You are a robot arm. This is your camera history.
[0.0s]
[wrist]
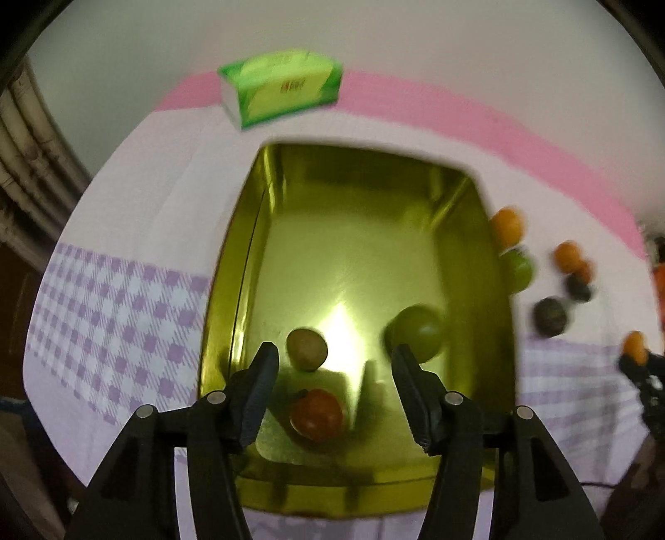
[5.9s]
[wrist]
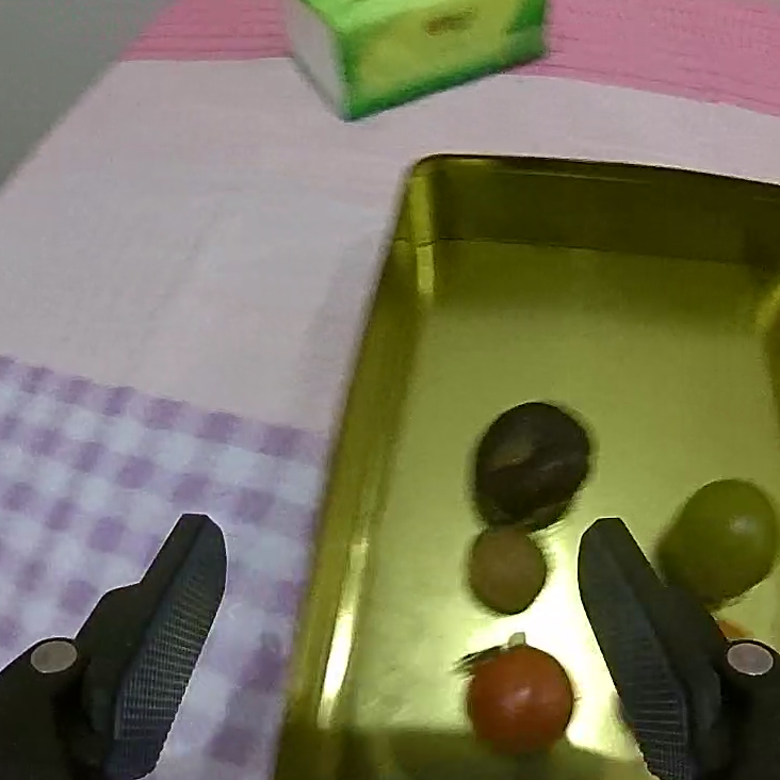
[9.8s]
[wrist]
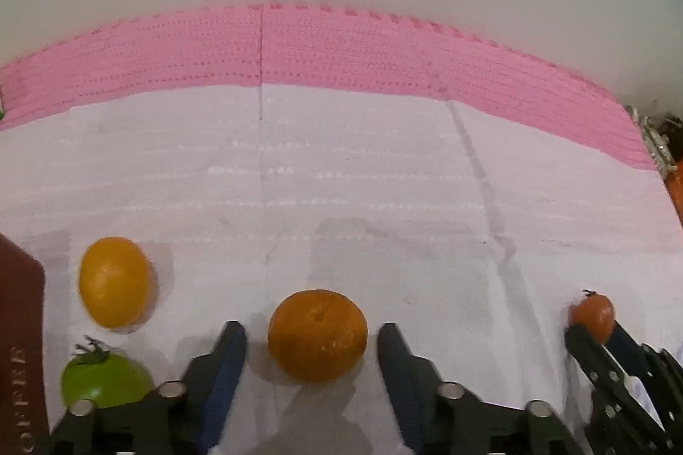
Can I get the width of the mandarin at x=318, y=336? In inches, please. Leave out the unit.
1.5

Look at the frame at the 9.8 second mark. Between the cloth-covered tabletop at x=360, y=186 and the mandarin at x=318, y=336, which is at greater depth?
cloth-covered tabletop

